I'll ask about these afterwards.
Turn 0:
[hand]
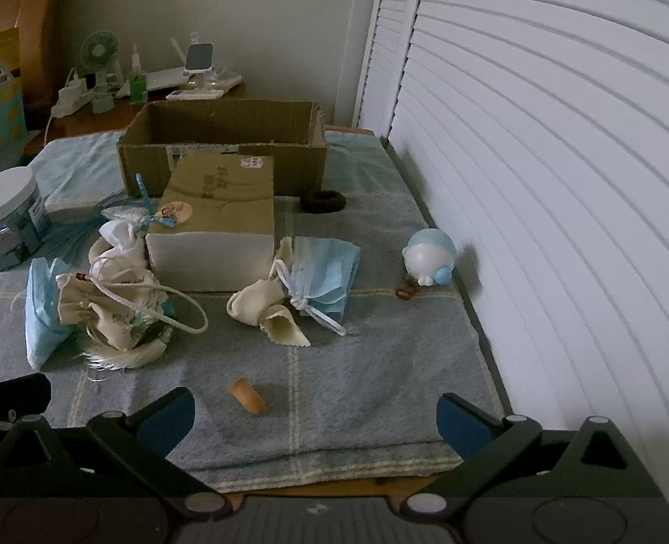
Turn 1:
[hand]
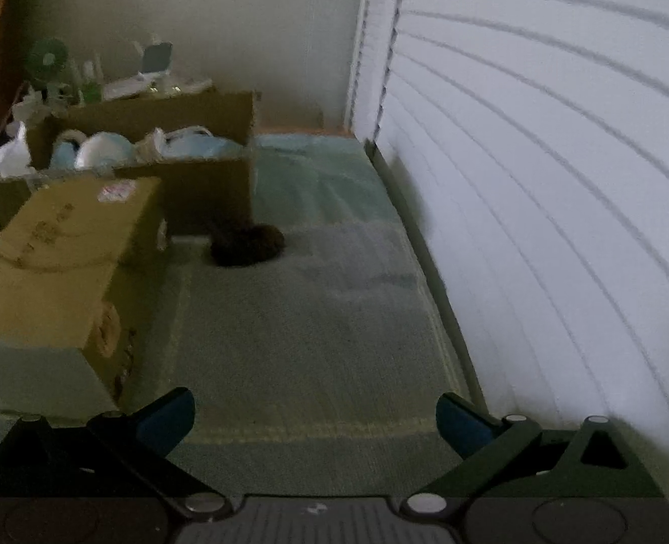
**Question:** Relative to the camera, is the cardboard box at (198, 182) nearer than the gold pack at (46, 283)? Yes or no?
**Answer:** No

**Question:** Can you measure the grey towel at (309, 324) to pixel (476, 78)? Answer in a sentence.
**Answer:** It comes to 18.3 centimeters.

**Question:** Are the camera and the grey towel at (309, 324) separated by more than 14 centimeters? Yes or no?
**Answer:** Yes

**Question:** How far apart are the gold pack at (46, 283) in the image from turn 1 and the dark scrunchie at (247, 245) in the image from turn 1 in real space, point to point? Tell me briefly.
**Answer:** Somewhere around 12.3 centimeters.

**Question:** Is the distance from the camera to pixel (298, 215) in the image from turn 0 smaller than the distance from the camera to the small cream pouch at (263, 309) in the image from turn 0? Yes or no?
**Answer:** No

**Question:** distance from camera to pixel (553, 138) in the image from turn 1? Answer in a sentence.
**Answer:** The camera is 13.9 centimeters from pixel (553, 138) in the image from turn 1.

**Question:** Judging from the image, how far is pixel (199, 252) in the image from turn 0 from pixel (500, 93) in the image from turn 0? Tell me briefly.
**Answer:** About 28.6 centimeters apart.

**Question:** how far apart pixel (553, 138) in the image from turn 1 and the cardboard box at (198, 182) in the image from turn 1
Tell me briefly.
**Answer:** Estimated: 20.0 centimeters.

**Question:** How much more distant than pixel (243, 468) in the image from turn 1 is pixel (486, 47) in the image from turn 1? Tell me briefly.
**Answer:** 4.9 centimeters.

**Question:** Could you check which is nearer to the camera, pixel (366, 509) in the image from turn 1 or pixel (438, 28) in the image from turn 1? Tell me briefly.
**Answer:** pixel (366, 509) in the image from turn 1

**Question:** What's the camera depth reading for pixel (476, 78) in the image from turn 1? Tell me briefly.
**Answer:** 20.4 centimeters.

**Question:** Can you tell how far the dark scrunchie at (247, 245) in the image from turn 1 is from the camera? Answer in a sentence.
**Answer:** Its depth is about 22.6 centimeters.

